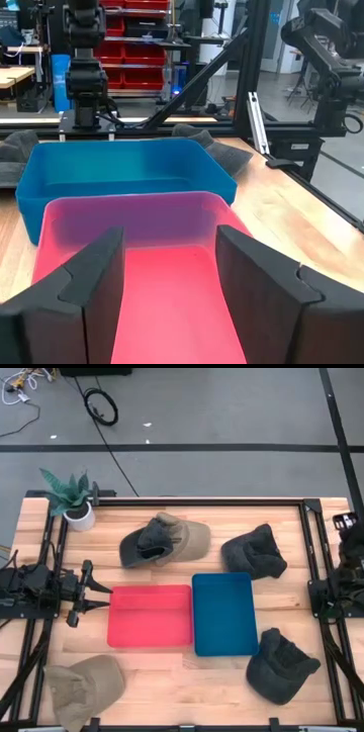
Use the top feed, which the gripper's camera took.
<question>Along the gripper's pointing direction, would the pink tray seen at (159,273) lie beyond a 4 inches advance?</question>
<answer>Yes.</answer>
